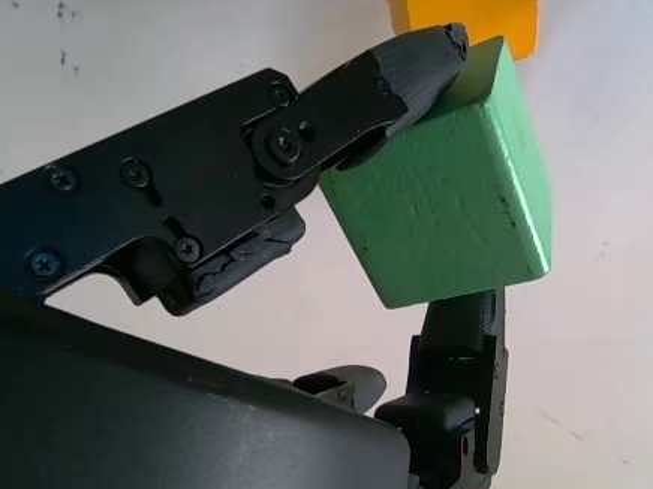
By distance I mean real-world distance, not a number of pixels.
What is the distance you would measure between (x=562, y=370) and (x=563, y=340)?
0.04 metres

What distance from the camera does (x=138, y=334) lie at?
0.43 m

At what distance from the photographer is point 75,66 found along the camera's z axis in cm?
31.3

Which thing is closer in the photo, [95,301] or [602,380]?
[95,301]

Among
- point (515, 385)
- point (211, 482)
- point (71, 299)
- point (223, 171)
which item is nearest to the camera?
point (211, 482)

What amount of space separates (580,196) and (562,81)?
0.278 ft

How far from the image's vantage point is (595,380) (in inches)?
19.99

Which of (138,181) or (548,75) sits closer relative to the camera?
(138,181)

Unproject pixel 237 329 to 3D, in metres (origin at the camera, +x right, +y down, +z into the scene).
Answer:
(-0.066, 0.064, 0.440)

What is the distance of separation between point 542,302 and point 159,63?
31.3cm

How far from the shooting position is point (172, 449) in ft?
0.20

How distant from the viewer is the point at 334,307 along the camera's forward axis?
0.43 m

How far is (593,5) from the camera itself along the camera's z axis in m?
0.30

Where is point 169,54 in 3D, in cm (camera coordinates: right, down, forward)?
(-7.9, -9.6, 31.1)

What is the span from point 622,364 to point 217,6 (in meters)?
0.43

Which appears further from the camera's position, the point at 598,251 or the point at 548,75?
the point at 598,251

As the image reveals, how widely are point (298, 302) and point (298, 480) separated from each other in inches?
13.99

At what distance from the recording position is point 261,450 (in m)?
0.07

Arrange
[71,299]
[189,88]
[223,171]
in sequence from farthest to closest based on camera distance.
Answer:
[71,299]
[189,88]
[223,171]

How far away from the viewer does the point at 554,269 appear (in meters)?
0.42

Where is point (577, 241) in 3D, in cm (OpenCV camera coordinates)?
(17.6, -0.2, 40.4)

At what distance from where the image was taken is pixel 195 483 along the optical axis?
0.06m

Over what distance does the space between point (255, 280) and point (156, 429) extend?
35.3cm
